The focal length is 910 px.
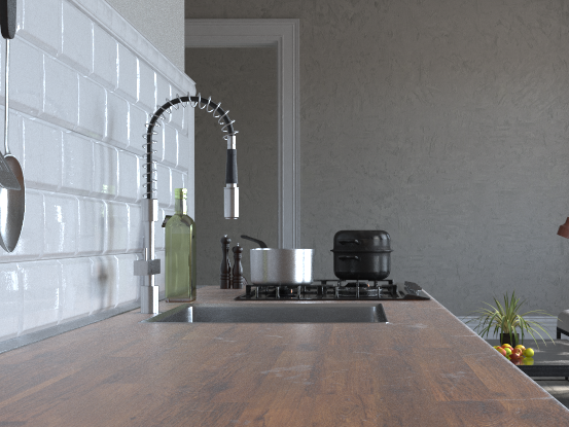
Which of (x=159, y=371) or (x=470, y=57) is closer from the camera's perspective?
(x=159, y=371)

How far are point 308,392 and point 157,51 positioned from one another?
168 cm

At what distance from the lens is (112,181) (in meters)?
2.00

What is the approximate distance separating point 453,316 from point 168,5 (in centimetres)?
147

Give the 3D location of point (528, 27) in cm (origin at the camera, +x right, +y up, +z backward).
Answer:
(220, 168, -813)

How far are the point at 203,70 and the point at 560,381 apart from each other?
6.06 meters

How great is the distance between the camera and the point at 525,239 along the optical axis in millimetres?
8085

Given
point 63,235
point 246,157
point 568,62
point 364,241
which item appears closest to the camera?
point 63,235

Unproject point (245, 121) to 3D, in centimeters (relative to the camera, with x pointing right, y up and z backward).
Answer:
(-45, 106, -1069)

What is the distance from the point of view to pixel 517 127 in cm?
812

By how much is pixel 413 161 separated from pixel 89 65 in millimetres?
6532

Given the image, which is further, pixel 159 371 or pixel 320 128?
pixel 320 128

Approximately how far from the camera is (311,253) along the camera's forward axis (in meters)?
2.42

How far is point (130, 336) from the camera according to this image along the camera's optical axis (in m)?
1.49

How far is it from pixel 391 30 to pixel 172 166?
5.91 metres

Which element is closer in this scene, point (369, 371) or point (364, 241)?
point (369, 371)

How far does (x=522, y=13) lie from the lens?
8.14m

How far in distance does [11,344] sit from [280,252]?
1.08 meters

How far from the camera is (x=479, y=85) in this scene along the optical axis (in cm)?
815

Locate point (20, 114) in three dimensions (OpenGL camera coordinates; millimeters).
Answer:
(-416, 156, -1483)

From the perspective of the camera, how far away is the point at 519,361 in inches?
202

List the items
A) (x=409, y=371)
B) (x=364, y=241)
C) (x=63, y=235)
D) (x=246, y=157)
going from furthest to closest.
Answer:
(x=246, y=157) → (x=364, y=241) → (x=63, y=235) → (x=409, y=371)

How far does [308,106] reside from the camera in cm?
828
